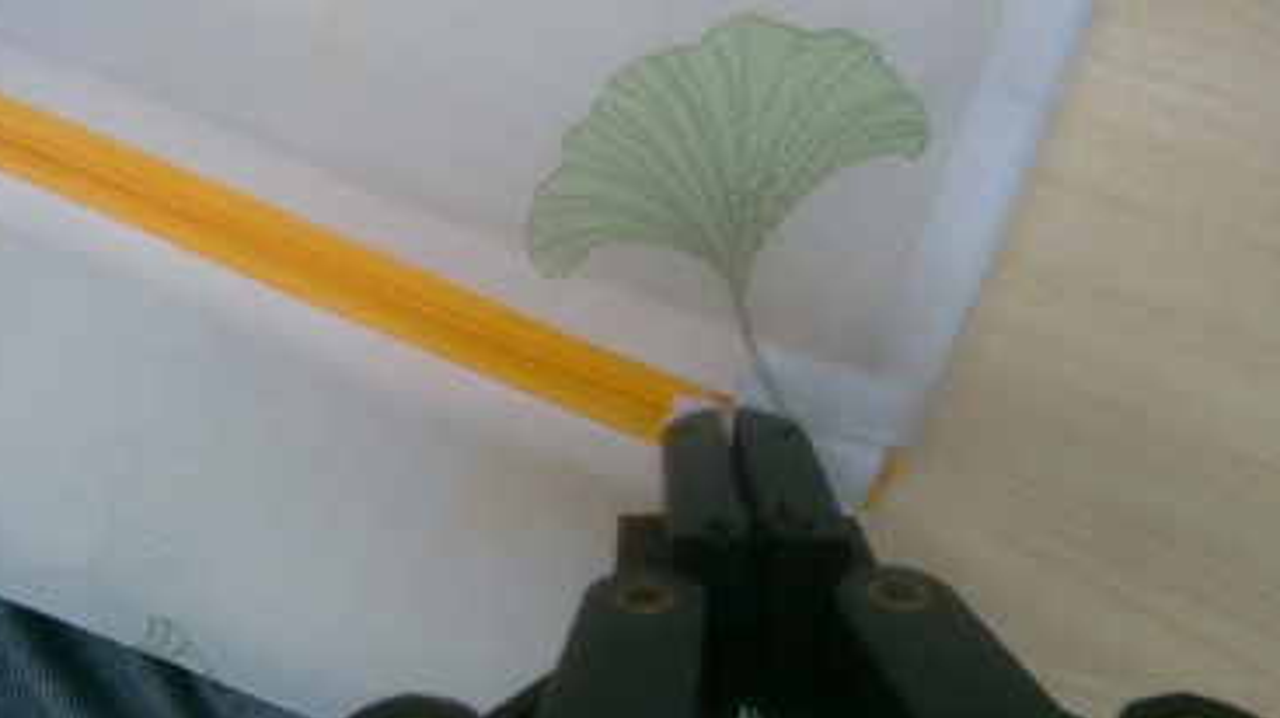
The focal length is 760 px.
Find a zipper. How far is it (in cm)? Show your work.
Pixel: (364, 287)
Endpoints: (296, 294), (324, 229)
Apparent span = √((324 - 296)² + (294 - 229)²) = 71 px
Physical span ≈ 1.2 cm
Depth = focal length · physical span / apparent span = 760 · 1.2 / 71 = 12.8 cm
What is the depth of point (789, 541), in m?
0.074
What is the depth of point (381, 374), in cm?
12.7
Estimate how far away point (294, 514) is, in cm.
13.7
